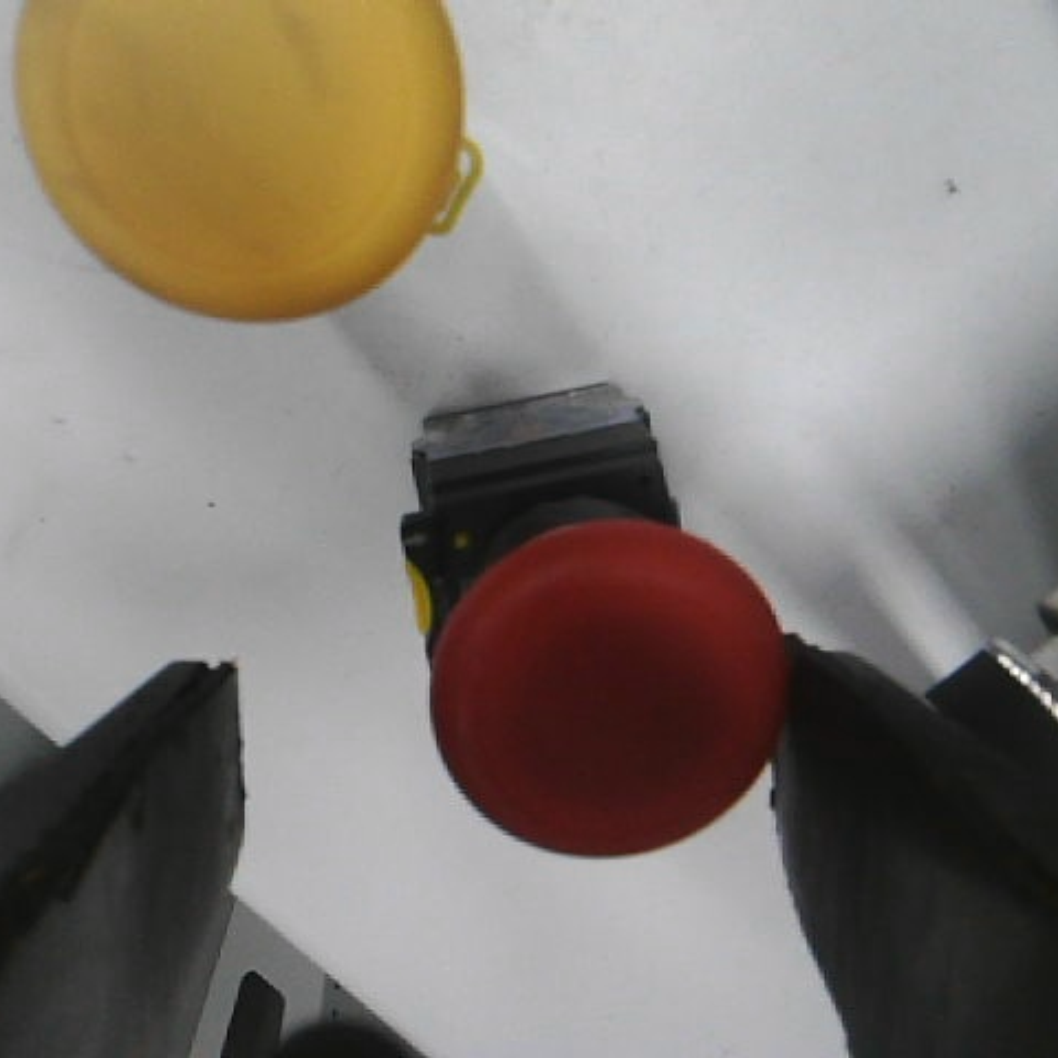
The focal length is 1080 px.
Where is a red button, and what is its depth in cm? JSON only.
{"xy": [613, 662], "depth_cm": 11.5}
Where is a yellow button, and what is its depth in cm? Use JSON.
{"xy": [250, 155], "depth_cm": 9.5}
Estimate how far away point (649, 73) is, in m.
0.17
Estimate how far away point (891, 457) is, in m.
0.19
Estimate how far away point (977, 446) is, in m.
0.20
